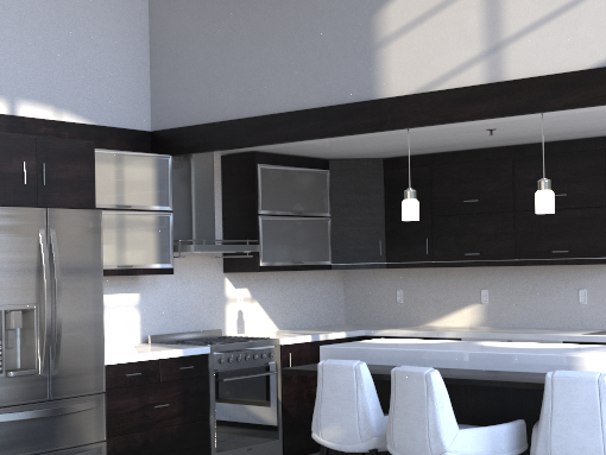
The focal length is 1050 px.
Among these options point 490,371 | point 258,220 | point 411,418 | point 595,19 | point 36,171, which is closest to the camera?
point 411,418

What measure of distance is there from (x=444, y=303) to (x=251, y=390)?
2142 mm

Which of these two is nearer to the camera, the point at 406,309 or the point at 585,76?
the point at 585,76

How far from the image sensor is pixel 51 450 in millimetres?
5890

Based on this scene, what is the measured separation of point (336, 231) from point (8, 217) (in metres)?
3.46

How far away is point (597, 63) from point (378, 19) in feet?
4.66

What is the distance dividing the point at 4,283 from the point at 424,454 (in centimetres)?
250

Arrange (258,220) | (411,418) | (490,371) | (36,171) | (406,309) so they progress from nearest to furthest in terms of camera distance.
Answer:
(411,418)
(490,371)
(36,171)
(258,220)
(406,309)

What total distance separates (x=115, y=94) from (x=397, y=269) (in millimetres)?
2990

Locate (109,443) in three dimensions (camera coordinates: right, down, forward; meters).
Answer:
(-1.16, 1.30, 6.27)

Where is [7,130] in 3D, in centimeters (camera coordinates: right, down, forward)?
(-184, -61, 654)

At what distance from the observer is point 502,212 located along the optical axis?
8.04m

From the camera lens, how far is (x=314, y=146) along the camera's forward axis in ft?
25.5

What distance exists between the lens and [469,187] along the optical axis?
26.9 feet

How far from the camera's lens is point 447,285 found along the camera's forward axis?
8.70 metres

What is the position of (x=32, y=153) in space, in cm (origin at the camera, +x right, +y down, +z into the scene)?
(-154, -42, 596)

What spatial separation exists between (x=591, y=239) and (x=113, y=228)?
3.39m

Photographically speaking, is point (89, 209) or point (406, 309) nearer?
point (89, 209)

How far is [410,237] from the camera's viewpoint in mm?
8534

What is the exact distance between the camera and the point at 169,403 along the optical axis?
6.67 m

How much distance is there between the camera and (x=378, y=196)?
8693 mm

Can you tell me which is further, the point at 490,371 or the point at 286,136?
the point at 286,136

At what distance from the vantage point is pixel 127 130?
7.34 metres
